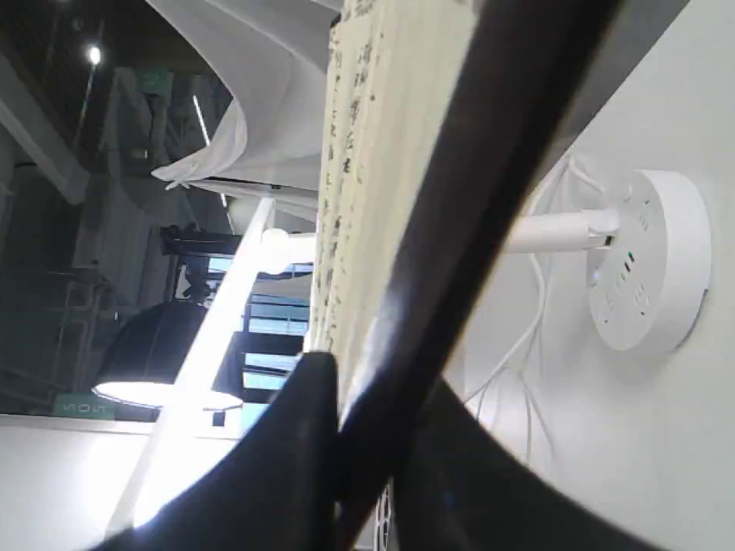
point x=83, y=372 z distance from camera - 518.2 centimeters.
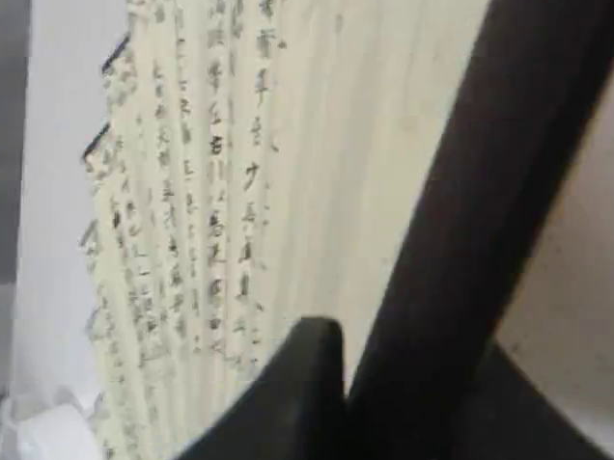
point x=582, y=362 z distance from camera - 18.0 centimeters.
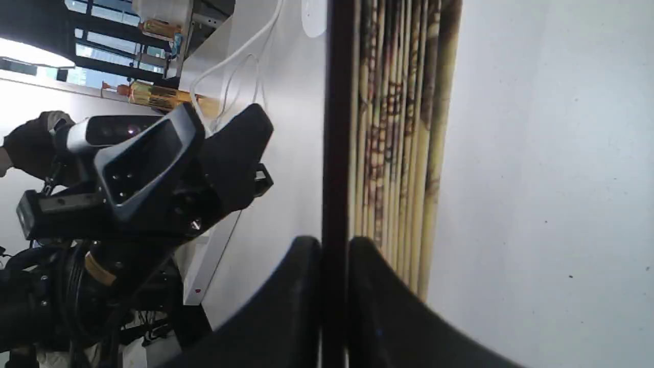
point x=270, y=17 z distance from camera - 72.9 centimeters.
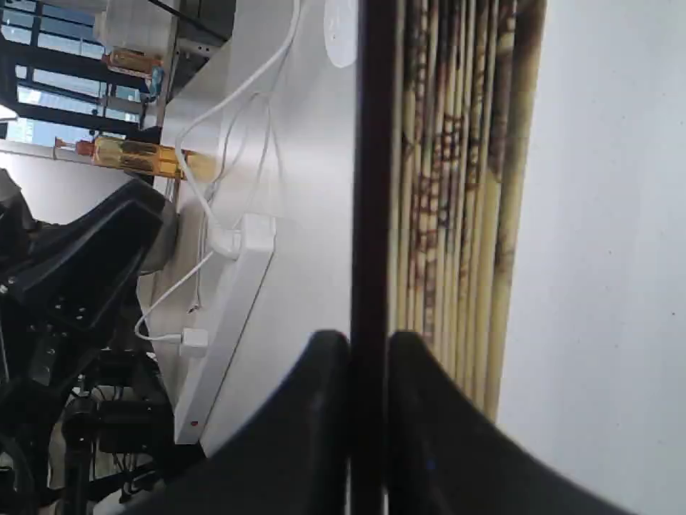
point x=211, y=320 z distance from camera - 81.1 centimeters.
